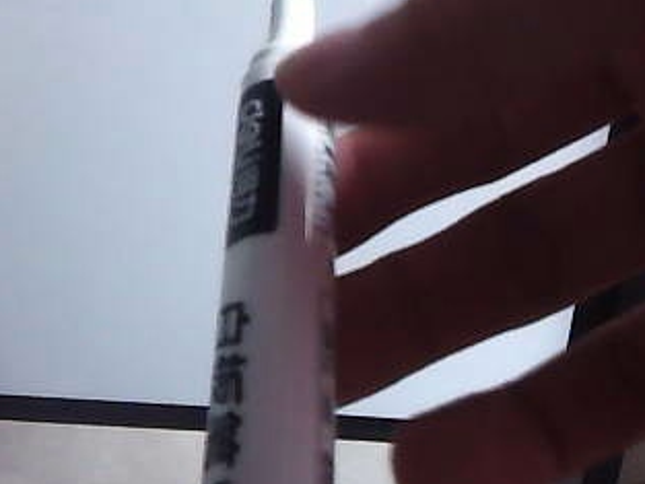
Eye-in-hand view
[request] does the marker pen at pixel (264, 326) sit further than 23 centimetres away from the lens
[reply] no
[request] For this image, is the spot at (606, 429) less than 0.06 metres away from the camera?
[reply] no
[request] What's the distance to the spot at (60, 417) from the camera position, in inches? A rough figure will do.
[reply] ~21 inches
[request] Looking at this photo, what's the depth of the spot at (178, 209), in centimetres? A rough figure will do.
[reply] ~47 centimetres
